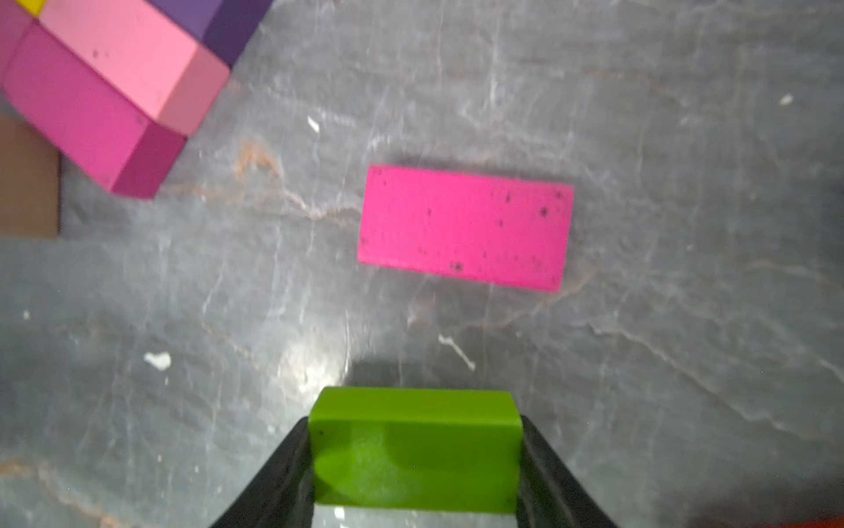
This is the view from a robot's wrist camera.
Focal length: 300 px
Along where the gripper points, the separation between its tips and the magenta brick is 2.0 centimeters.
To be in line with the magenta brick, the fingertips should slide 1.5 centimeters to the right.
The Euclidean distance from the gripper fingertips to the green block is 1.2 centimeters.
